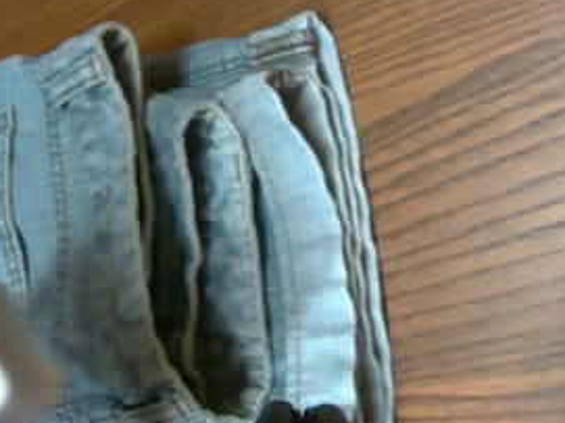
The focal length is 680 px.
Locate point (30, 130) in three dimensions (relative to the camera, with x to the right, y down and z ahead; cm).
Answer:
(-12.1, -3.9, 32.8)

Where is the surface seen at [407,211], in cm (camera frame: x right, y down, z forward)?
(5.2, 0.0, 27.8)

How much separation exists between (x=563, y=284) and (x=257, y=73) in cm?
15.3

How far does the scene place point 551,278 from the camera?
24.9cm

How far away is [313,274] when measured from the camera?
0.934 feet

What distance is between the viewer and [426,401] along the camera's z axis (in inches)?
10.94

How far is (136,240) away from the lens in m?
0.29

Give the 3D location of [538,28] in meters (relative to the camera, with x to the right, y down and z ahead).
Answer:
(0.096, -0.068, 0.247)

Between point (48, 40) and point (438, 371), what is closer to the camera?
point (438, 371)

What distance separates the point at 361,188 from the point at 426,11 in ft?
0.25

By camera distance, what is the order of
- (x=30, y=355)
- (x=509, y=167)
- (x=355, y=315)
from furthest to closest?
(x=355, y=315) → (x=509, y=167) → (x=30, y=355)

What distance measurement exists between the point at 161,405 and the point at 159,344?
0.03 m

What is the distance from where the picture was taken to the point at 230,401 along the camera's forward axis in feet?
0.97

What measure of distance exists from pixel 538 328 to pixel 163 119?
0.584 feet

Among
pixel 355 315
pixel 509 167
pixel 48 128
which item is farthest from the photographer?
pixel 48 128

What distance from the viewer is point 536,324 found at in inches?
9.96

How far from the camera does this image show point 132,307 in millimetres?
282

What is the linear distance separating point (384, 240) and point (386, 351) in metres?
0.05

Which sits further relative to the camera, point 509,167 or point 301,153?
point 301,153

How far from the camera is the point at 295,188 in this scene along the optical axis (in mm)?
287

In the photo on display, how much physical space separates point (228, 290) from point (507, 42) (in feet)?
0.50

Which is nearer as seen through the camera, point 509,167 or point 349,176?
point 509,167

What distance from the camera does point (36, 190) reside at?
323 millimetres
